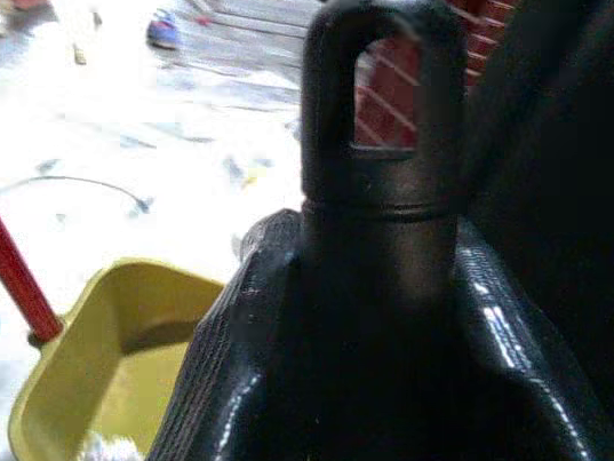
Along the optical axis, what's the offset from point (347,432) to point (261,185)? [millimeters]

1174

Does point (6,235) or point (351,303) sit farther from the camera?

point (6,235)

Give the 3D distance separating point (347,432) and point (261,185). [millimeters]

1191

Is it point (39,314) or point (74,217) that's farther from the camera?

point (74,217)

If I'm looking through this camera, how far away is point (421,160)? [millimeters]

58

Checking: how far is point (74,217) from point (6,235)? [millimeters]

834

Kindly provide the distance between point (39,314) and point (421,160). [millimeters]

440

